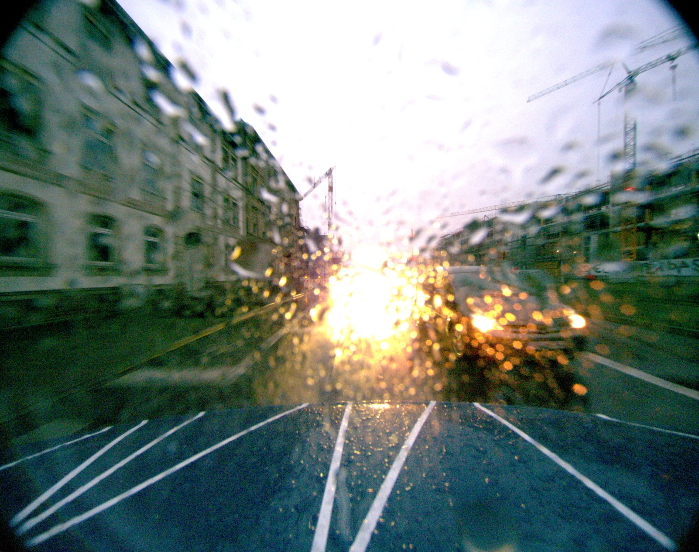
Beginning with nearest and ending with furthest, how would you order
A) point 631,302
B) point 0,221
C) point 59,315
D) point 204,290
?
point 0,221 → point 59,315 → point 631,302 → point 204,290

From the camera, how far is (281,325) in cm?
823

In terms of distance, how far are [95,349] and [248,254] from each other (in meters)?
17.5

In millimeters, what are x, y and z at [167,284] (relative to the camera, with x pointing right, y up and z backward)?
(-9521, -312, -12777)

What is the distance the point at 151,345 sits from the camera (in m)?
5.71

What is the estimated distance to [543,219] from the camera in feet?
198

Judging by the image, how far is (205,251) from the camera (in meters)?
16.6

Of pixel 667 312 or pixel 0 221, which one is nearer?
pixel 0 221

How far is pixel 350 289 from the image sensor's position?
14709 millimetres

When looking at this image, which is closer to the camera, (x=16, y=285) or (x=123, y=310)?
(x=16, y=285)

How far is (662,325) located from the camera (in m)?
6.11

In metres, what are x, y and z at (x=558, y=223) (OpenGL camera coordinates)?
(45.42, 12.12, -53.62)

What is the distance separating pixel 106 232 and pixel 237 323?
6.93 meters

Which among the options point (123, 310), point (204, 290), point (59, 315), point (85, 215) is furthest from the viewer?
point (204, 290)

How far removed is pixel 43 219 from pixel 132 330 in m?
4.80

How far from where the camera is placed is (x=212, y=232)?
16.7 metres

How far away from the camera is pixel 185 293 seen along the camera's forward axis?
1377cm

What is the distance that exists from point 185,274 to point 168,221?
325 cm

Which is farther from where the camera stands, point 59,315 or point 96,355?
point 59,315

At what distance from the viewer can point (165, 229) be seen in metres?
12.7

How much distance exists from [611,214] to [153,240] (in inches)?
2589

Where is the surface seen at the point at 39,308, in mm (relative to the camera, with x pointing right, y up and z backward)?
(-9737, -928, -7670)

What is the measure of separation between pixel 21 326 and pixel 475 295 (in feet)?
41.5
